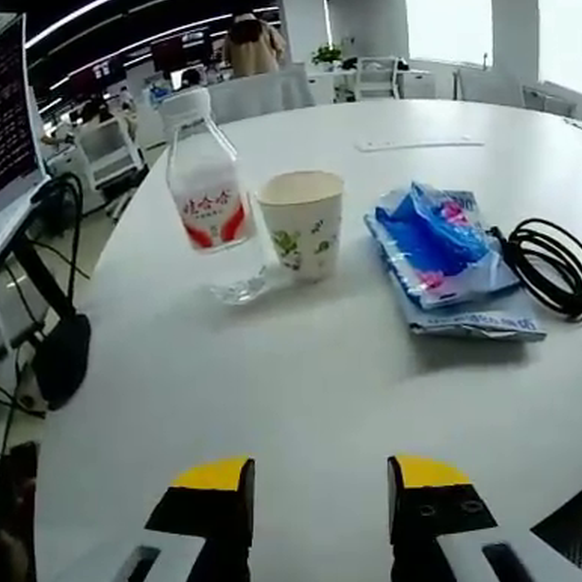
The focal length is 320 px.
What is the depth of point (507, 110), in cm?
92.5
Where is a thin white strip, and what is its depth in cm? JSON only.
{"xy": [418, 143], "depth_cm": 53.9}
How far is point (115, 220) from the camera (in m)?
2.308
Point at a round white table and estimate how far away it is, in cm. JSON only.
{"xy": [327, 385], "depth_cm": 20.8}
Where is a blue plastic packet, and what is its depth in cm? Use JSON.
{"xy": [441, 254], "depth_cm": 25.0}
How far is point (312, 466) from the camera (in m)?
0.171
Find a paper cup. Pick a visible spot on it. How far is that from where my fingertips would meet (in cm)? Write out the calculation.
Where the fingertips would meet: pixel (314, 442), depth: about 12.4 cm
Paper cup: pixel (302, 220), depth: about 22.8 cm
Ahead = object depth - fingertip depth = 22.8 - 12.4 = 10.4 cm
Right of the fingertips: about -1.1 cm
Down from the fingertips: about -12.4 cm
Distance = sqrt(ahead^2 + right^2 + down^2) = sqrt(10.4^2 + (-1.1)^2 + (-12.4)^2) = 16.2 cm
